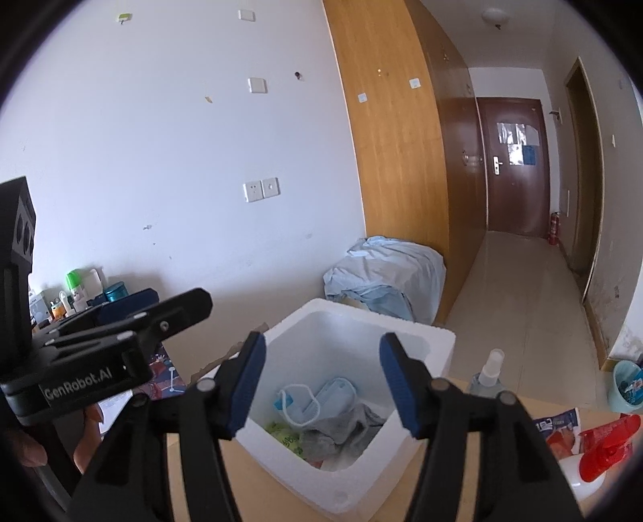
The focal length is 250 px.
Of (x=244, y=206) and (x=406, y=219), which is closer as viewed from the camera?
(x=244, y=206)

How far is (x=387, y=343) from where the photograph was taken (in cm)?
10.7

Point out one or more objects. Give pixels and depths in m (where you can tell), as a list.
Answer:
- green packet (287, 436): 0.227 m
- red plastic sprayer (606, 446)
- clear spray bottle (488, 376)

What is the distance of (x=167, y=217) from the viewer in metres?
0.756

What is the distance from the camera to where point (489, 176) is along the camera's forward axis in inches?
108.38

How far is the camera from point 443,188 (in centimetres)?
119.5

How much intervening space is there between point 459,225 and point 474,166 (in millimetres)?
1009

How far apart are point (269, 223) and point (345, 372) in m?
0.921

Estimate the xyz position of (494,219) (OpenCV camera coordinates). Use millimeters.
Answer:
(2565, -803, 2942)

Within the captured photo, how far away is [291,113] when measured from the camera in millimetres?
1056

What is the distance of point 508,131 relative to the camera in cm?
223.6

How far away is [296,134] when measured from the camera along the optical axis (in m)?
1.109

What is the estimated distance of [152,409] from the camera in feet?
0.207

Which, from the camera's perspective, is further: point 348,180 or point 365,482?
point 348,180

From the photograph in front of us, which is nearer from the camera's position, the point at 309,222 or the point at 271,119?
the point at 271,119

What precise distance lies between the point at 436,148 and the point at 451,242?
56.6 cm

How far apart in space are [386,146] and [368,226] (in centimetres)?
56.9

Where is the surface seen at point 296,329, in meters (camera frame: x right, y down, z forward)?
(-0.028, 0.061, 0.263)
